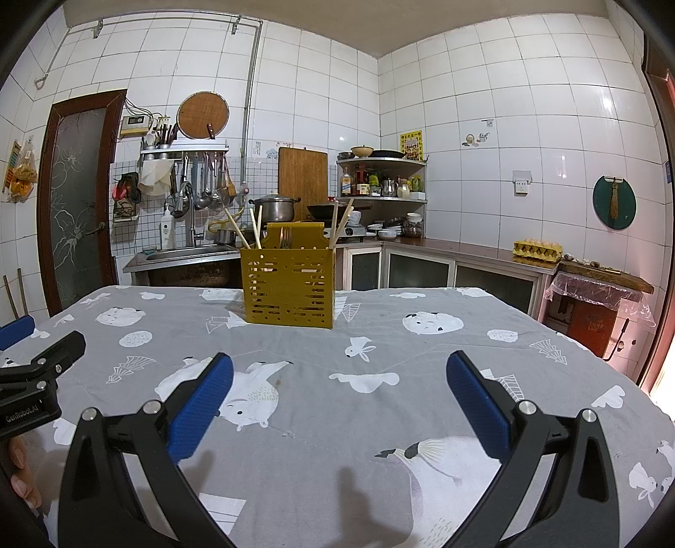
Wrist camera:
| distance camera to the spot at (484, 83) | 4 ft. |
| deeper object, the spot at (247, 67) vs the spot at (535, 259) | The spot at (247, 67). |
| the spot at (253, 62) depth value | 5 ft. |
